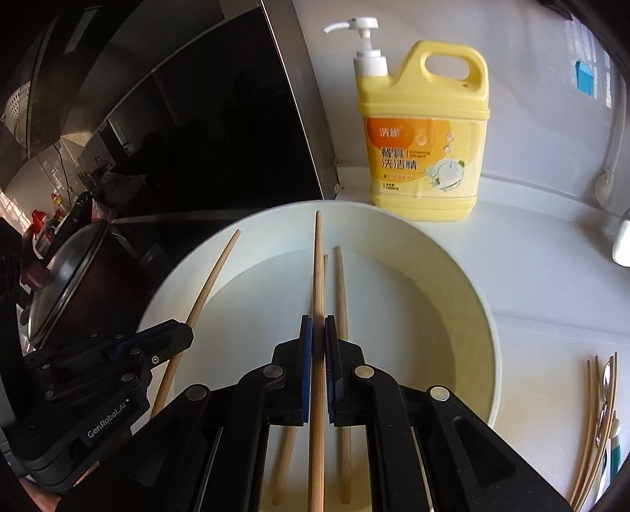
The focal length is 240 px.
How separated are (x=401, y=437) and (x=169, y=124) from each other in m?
0.434

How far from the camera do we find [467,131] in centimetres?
17.5

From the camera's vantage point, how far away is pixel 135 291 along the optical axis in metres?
0.223

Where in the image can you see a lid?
[63, 275]

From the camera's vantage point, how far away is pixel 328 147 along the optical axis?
1.049 ft

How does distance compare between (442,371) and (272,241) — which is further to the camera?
(272,241)

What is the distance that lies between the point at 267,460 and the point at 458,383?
0.159 m

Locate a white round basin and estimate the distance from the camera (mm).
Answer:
(462, 277), 147 mm

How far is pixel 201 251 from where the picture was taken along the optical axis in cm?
23.3

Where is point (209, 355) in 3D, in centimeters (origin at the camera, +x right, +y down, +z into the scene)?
(-10.6, 8.6, 21.3)

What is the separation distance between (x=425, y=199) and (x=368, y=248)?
0.324 ft

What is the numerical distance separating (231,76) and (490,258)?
1.204 ft

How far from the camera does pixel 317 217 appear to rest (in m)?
0.192

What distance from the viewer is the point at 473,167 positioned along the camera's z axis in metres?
0.207

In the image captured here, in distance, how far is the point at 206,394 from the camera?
6.2 centimetres

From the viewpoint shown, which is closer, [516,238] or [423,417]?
[423,417]

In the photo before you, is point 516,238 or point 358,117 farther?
point 358,117

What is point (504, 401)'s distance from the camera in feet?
0.434

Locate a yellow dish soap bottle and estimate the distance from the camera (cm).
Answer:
[425, 130], 19.0 cm

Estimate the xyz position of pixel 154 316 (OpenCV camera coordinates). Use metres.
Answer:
(-0.161, 0.046, 0.198)
